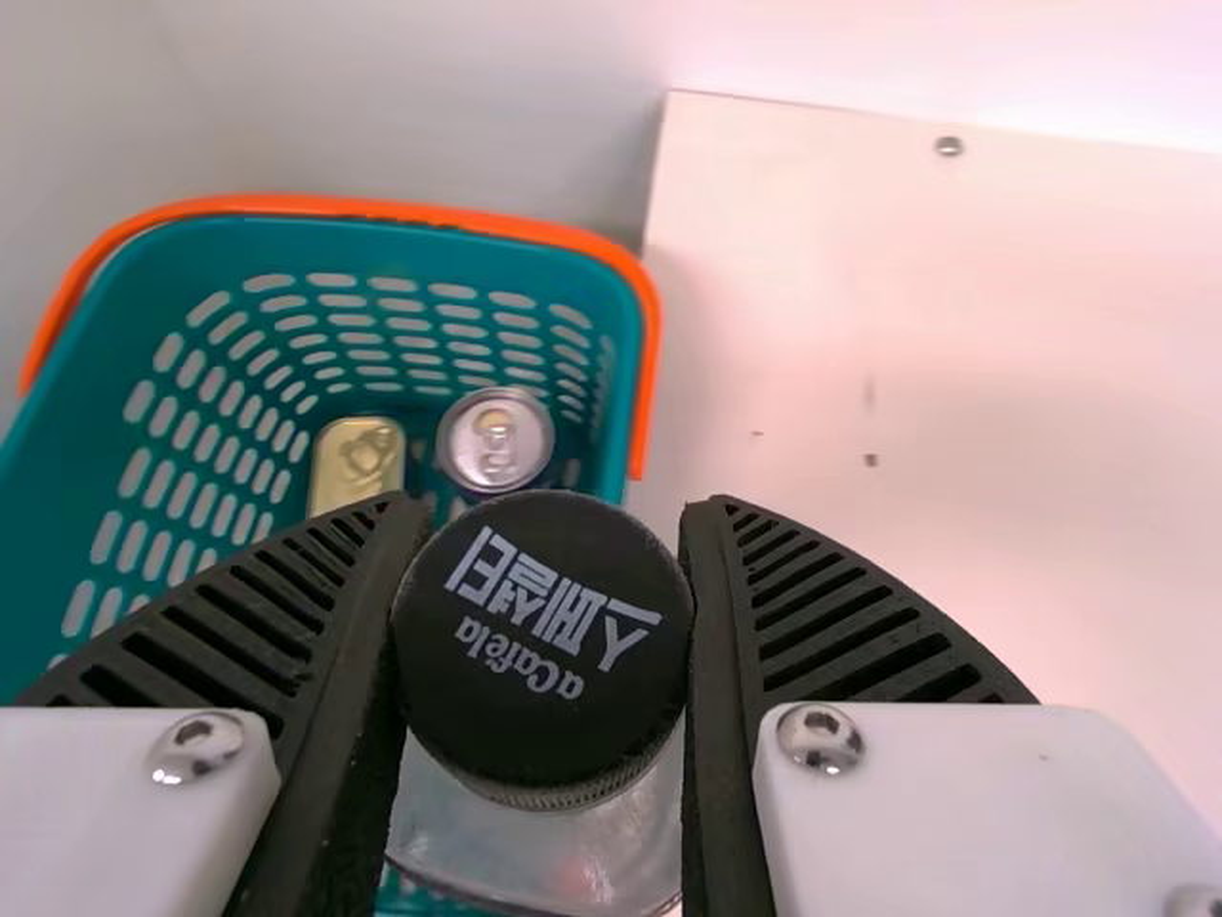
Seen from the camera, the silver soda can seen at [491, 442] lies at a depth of 14.2 inches.
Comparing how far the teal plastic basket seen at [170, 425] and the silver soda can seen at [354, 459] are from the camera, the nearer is the teal plastic basket.
